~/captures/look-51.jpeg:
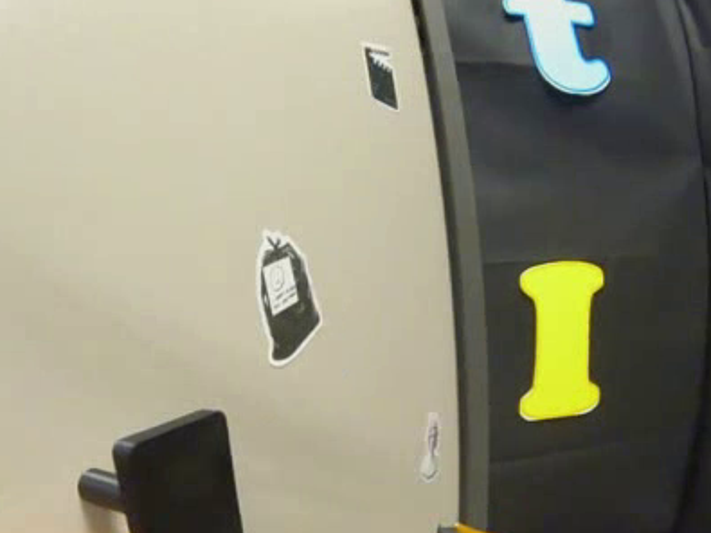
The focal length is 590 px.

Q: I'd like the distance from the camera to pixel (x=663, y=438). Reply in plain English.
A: That's 42.2 in.
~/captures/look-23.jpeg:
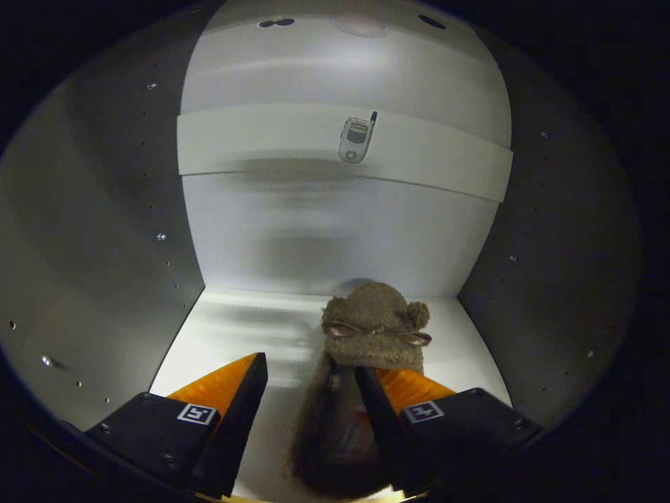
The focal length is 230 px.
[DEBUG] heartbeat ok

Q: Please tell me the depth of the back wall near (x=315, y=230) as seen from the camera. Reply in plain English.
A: Around 8.7 in.
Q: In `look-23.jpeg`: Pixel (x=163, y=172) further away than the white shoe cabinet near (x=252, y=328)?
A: no
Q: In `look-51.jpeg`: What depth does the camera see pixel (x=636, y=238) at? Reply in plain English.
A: I'd estimate 41.3 in.
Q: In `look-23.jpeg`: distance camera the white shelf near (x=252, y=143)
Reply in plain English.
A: 6.7 in or so.
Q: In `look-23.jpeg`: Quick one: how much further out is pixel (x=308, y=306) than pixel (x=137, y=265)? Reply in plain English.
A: That's about 4.4 in.
